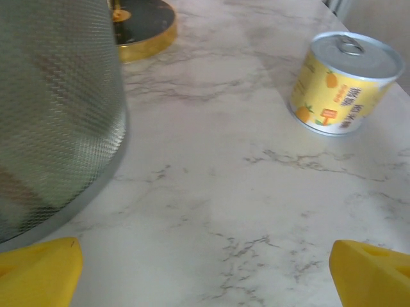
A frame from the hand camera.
Test: the small yellow can @ (343, 83) width greater than 3.5 centimetres?

Yes.

How far back from the lens is the small yellow can @ (343, 83), in centimeters?

19.4 centimetres.

Next: overall length of the small yellow can @ (343, 83). [centimeters]

9.7 centimetres.

